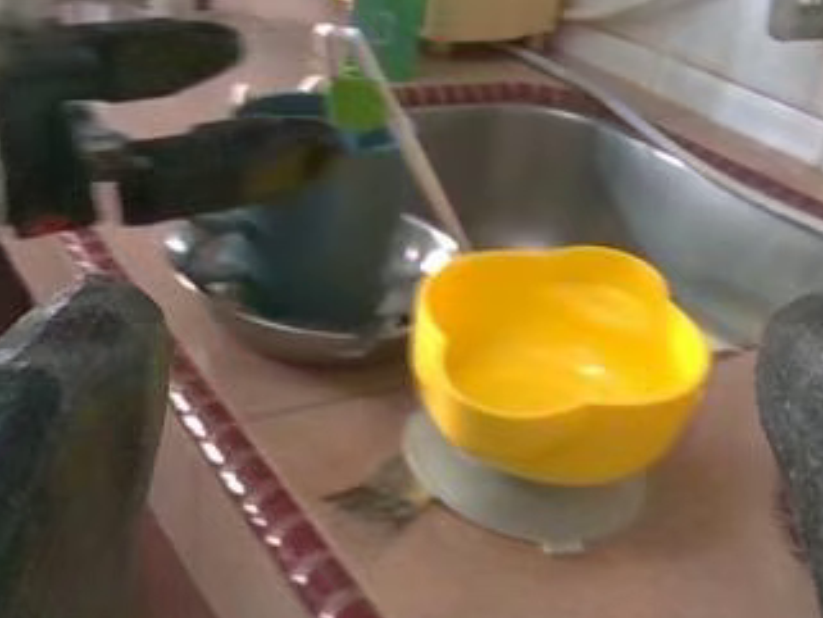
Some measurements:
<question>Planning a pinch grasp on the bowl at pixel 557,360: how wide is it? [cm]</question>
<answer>10.6</answer>
